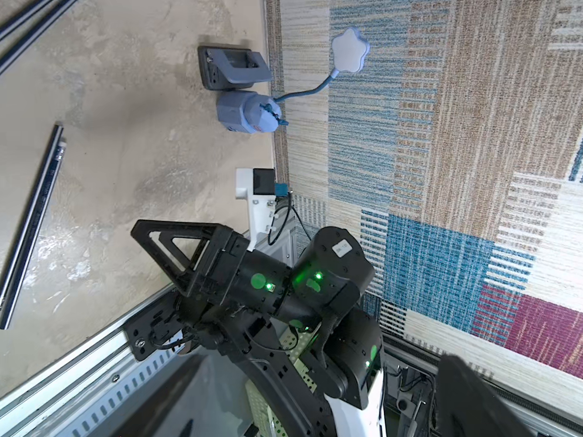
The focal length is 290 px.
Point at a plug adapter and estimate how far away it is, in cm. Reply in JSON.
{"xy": [246, 111], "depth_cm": 43.9}
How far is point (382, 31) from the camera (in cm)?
47.6
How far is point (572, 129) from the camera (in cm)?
39.3
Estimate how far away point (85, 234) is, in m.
0.34
